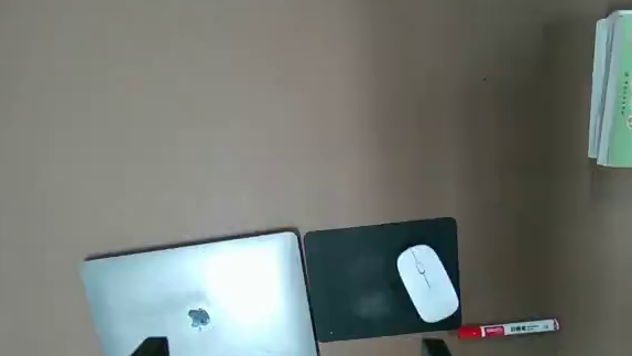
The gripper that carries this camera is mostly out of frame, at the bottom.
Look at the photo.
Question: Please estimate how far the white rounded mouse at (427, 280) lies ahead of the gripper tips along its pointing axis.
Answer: roughly 40.4 centimetres

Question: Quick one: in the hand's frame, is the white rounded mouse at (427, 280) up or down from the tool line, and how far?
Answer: 10.0 centimetres down

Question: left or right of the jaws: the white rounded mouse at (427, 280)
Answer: right

